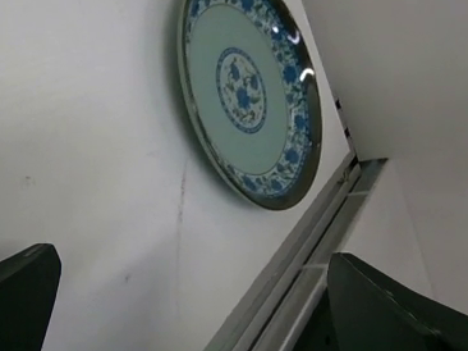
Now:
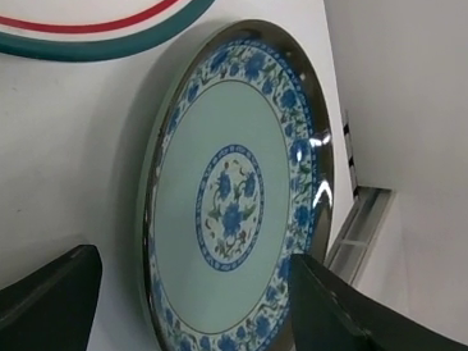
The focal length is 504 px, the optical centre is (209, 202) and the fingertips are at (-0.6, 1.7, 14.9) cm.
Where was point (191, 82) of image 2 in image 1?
out of view
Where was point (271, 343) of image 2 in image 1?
[284, 195]
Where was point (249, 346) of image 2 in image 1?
[267, 191]
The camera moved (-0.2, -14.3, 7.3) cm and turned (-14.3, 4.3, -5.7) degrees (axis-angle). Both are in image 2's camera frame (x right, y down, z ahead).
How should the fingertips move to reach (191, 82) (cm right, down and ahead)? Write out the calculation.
Same point in image 1: out of view, so can't triangulate
Depth by eye ≈ 16.8 cm
Right of the camera = (x - centre x) · depth / focal length = (191 - 209) · 16.8 / 504 = -0.6 cm
Down from the camera = (y - centre y) · depth / focal length = (82 - 202) · 16.8 / 504 = -4.0 cm
Offset = (right, down, depth) - fingertips = (-0.6, -4.0, 16.8) - (-0.6, 1.7, 14.9) = (0.0, -5.7, 1.9) cm
Between the fingers? no
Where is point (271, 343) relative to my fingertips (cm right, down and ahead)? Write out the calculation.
Same point in image 1: (284, 195)
Lens distortion: small
With the camera's turn undone = (284, 195) rotated by (14.3, -4.3, 5.7) degrees = (254, 73)
Shift in y = 73 - 343 = -270 px
Pixels from centre = 73 - 202 = -129 px
Depth = (focal length · move down - pixels from centre · move ahead) / shift = (504 · (-14.3) - (-129) · 7.3) / (-270) = (-7207.2 - (-941.7)) / (-270) = -6265.5 / (-270) = 23.2 cm
Right of the camera = (x - centre x) · depth / focal length = (271 - 209) · 23.2 / 504 = 2.9 cm
Down from the camera = (y - centre y) · depth / focal length = (343 - 202) · 23.2 / 504 = 6.5 cm
Offset = (right, down, depth) - fingertips = (2.9, 6.5, 23.2) - (-0.6, 1.7, 14.9) = (3.5, 4.8, 8.3) cm
Between the fingers? no
